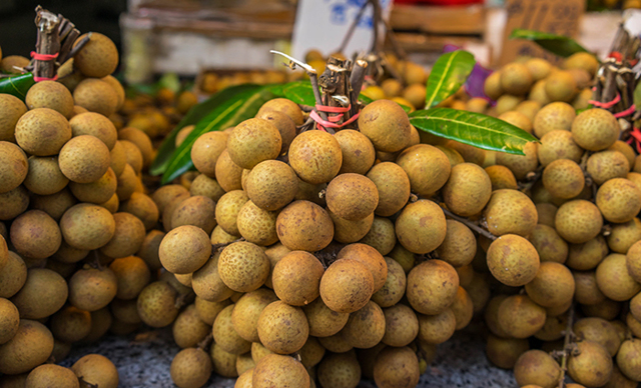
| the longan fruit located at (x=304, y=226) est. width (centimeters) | 2.6 |
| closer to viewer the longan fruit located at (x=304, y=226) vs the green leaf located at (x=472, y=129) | longan fruit |
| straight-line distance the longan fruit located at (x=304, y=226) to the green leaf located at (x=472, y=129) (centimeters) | 11.6 |
